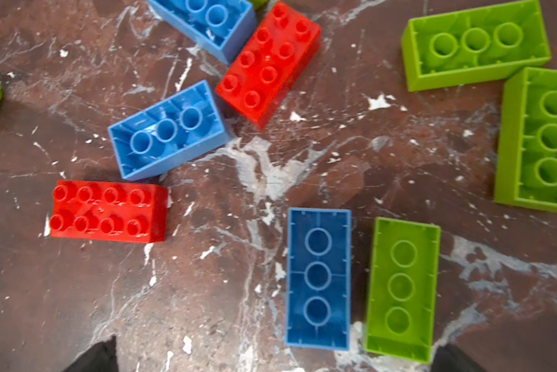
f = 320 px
Compared to the green lego at (407, 242), is the blue lego at (171, 132) more to the left or to the right in this photo?
1. left
2. right
Answer: 1.
In the robot's view, is the green lego at (407, 242) wider than 7 cm?
1. Yes
2. No
Answer: 2.
in the photo, does the blue lego at (171, 132) have to go down or up to get to the blue brick at (317, 313)?
1. down
2. up
Answer: 1.
To place the blue lego at (171, 132) at the blue brick at (317, 313), which direction across the image would it travel, left or right?
1. left
2. right
Answer: 2.
To get the green brick at (473, 45) over to the blue brick at (317, 313), would it have to go right or left in the image?
1. left
2. right
Answer: 1.
